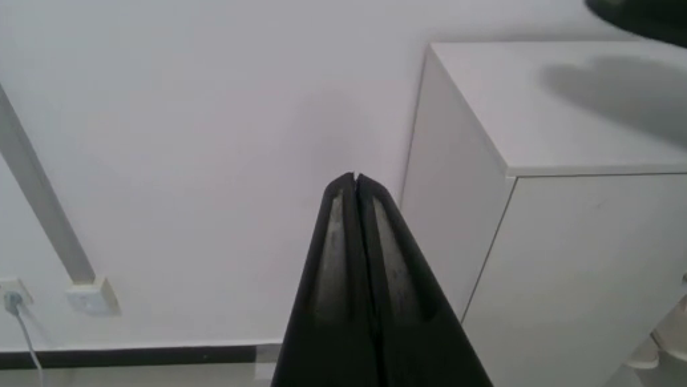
farther target (the surface at (x=185, y=341), the surface at (x=606, y=205)): the surface at (x=185, y=341)
distance camera to the surface at (x=666, y=335): 0.670 m
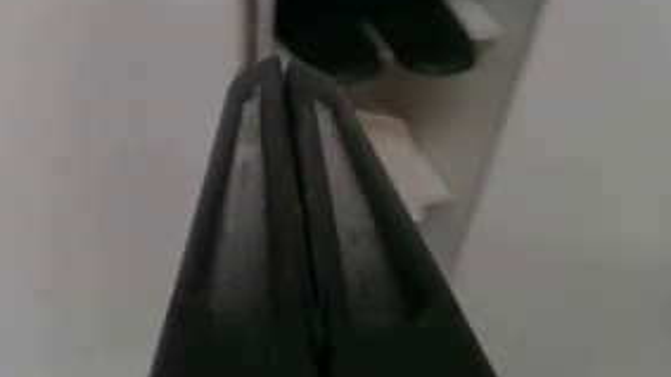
farther target (the surface at (x=650, y=43), the surface at (x=556, y=162)): the surface at (x=556, y=162)
distance camera to the surface at (x=615, y=202): 0.652 m
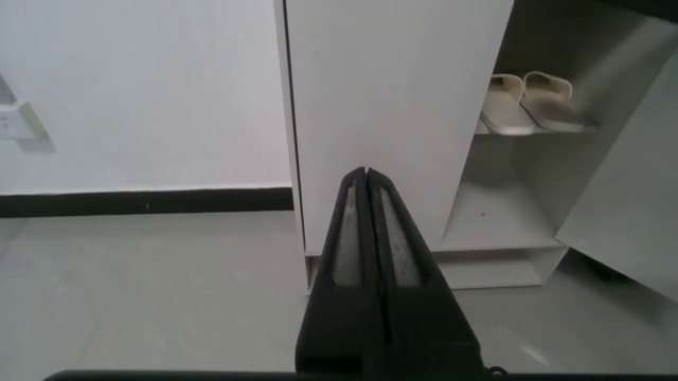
farther target (the surface at (x=531, y=342), the surface at (x=406, y=26)): the surface at (x=531, y=342)
distance camera to the surface at (x=520, y=313): 0.660 m
